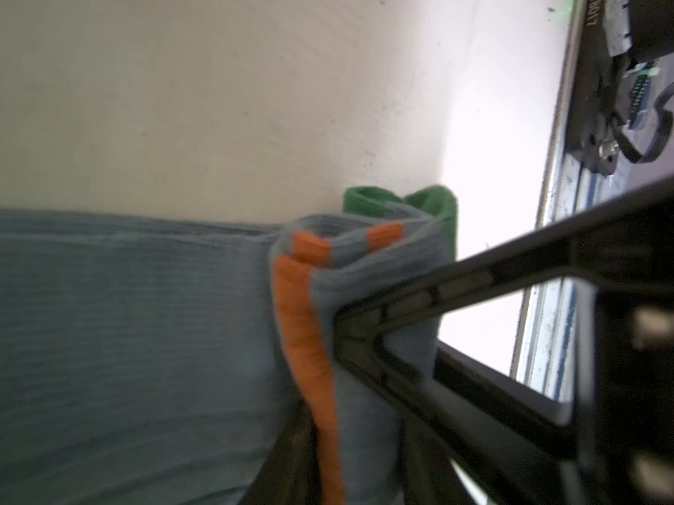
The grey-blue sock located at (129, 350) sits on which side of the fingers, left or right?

left

